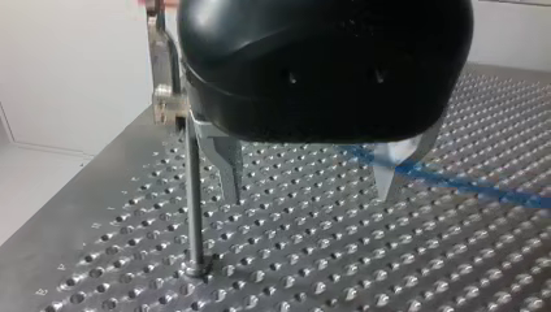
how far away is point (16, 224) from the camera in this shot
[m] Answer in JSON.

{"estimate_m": 1.254}

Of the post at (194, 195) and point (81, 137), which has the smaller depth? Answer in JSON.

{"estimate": "post at (194, 195)"}

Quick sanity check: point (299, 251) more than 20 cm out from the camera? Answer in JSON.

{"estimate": true}

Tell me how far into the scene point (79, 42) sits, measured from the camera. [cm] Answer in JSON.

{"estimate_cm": 128.4}

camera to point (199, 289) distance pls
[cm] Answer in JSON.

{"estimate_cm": 24.8}

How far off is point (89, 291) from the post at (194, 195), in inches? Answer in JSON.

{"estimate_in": 3.6}

